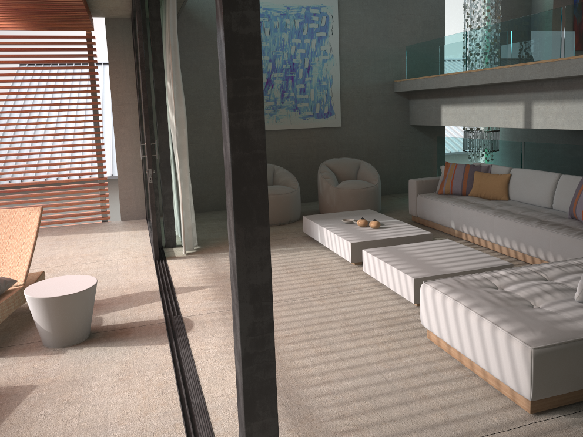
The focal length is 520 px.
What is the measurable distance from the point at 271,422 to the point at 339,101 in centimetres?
714

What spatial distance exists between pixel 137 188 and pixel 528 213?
5363mm

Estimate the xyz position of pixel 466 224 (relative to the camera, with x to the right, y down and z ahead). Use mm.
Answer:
(1924, 58, 5741)

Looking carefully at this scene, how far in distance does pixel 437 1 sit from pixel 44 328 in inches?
314

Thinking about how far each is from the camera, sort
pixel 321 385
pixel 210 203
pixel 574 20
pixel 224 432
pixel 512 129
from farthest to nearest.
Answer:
1. pixel 512 129
2. pixel 210 203
3. pixel 574 20
4. pixel 321 385
5. pixel 224 432

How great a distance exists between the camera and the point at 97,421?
9.09 ft

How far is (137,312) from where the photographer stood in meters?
4.22

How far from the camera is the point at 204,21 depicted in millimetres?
7619

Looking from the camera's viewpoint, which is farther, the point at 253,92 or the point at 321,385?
the point at 321,385

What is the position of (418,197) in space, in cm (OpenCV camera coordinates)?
(163, -27, 665)

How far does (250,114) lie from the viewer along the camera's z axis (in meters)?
1.67

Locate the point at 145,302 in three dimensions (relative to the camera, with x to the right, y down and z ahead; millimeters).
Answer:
(-1228, 699, 4436)

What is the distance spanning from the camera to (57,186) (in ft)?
24.8

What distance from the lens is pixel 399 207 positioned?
793 cm

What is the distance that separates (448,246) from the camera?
4747 mm

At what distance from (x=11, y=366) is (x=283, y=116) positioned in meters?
5.72

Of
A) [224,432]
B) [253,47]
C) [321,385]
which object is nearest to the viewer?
[253,47]

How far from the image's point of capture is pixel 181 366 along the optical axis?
10.8ft

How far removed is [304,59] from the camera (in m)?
8.16

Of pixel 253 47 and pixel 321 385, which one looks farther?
pixel 321 385

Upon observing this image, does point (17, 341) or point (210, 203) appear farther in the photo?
point (210, 203)

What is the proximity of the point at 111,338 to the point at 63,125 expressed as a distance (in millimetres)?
9538

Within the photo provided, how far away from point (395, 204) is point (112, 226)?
4287mm
